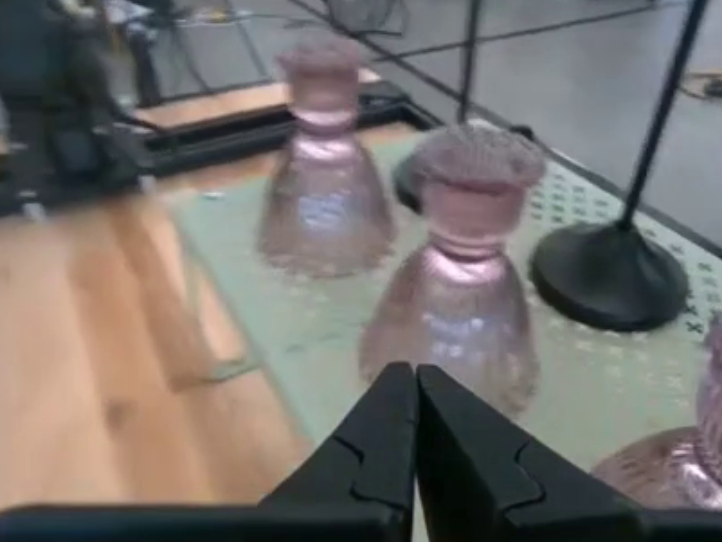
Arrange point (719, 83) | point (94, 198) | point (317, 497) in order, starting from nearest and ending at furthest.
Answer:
point (317, 497), point (94, 198), point (719, 83)

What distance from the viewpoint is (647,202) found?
215.3cm

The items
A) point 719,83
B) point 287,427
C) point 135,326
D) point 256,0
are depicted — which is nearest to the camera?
point 287,427

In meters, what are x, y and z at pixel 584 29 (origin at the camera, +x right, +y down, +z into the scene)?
(1.377, -1.486, 3.660)

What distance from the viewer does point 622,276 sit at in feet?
0.806

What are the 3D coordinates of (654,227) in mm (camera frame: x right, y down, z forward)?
(150, -22, 301)

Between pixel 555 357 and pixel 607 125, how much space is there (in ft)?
8.902

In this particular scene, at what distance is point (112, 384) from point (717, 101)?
3234 millimetres

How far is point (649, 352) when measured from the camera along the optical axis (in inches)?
9.21

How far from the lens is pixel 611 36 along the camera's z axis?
3573mm

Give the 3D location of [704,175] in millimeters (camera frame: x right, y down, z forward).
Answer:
(1351, -374, 2314)

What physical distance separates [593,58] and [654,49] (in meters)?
0.436

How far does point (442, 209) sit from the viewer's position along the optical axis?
0.573 feet

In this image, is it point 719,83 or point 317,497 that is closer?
point 317,497

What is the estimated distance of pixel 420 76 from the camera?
119.89 inches

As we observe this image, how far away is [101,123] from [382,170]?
34.5 cm

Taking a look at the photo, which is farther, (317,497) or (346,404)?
(346,404)

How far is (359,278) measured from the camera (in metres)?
0.267

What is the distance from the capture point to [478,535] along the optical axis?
0.216 feet

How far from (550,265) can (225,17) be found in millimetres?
3887

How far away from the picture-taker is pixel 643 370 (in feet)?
0.744

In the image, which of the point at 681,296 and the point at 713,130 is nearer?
the point at 681,296
